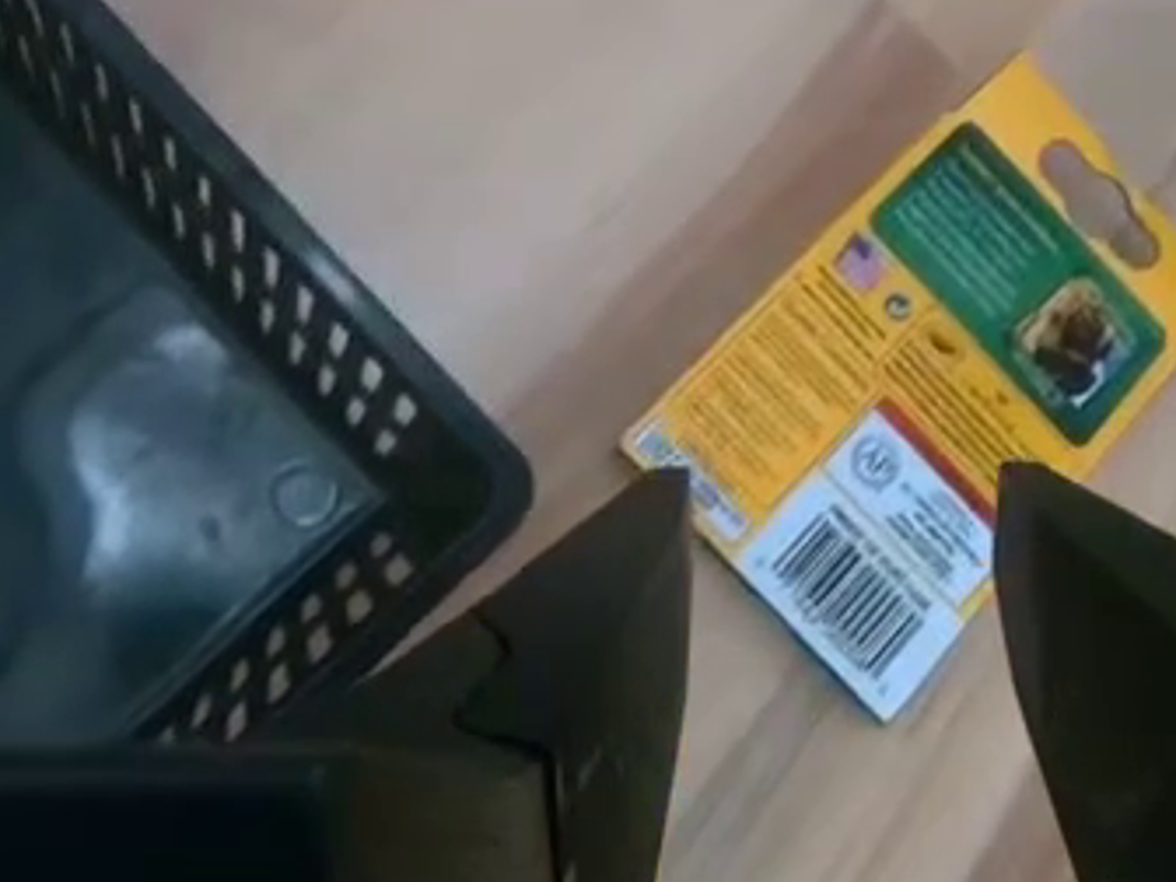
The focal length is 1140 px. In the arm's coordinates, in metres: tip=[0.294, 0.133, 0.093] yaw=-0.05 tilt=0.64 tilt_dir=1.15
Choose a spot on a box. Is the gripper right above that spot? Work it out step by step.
Box: pixel (939, 390)
Where the gripper would land: (662, 550)
Offset right in the image ≈ 0.053 m
Offset up in the image ≈ 0.031 m
Image right, in the arm's axes = (cos(yaw), sin(yaw)) = (cos(-0.05), sin(-0.05)) = (0.999, -0.050)
Image up, in the arm's axes = (-sin(yaw), cos(yaw)) = (0.050, 0.999)
Move = offset right × image right + offset up × image up = 0.053 × (0.999, -0.050) + 0.031 × (0.050, 0.999) = (0.054, 0.028) m
New position = tip + move = (0.294, 0.133) + (0.054, 0.028) = (0.348, 0.161) m
Length of the move = √(0.054² + 0.028²) = 0.061 m
Lined up (within 0.02 m)? 0.061 ≥ 0.02, so no
